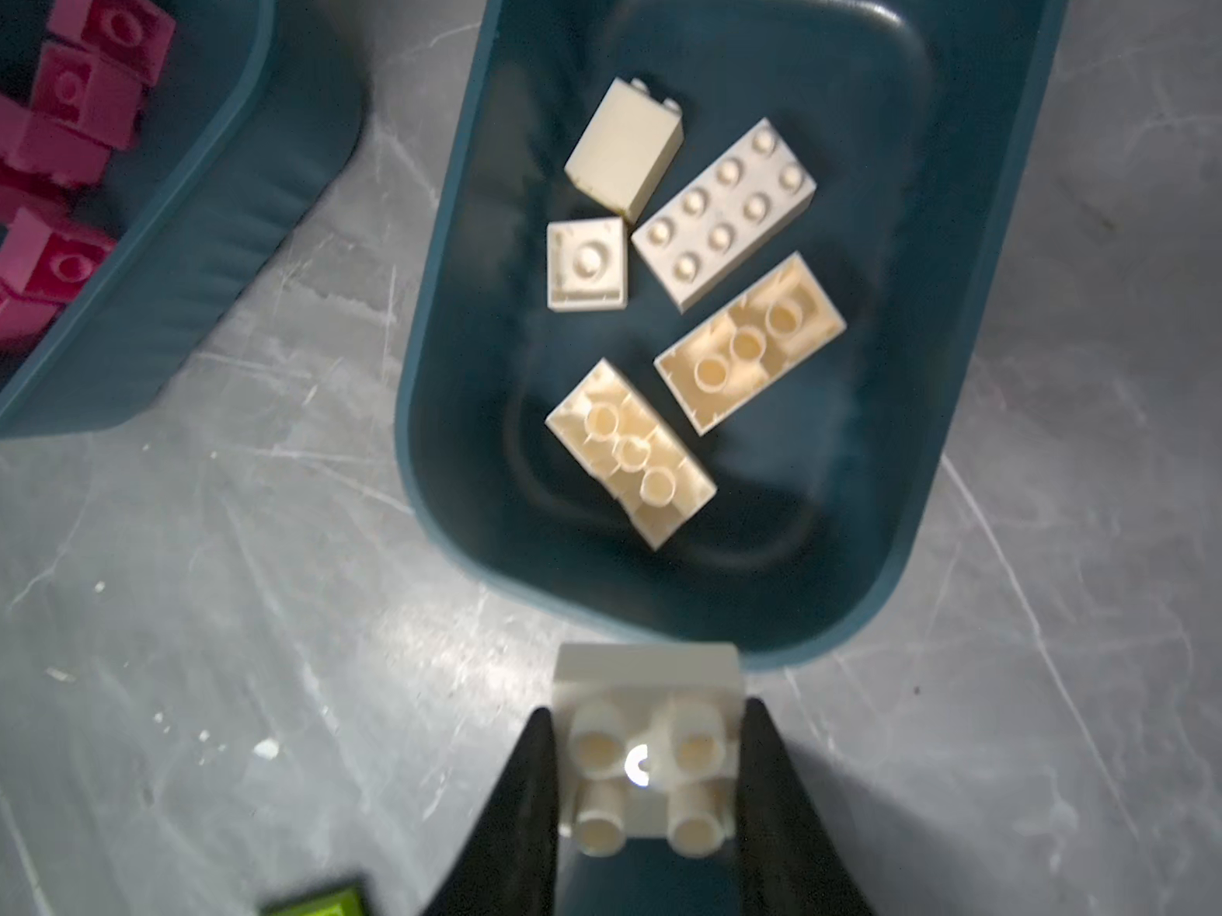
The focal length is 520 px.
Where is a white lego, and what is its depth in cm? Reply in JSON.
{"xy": [770, 328], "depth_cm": 19.2}
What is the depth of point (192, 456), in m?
0.259
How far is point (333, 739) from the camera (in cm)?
25.0
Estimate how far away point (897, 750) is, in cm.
21.2
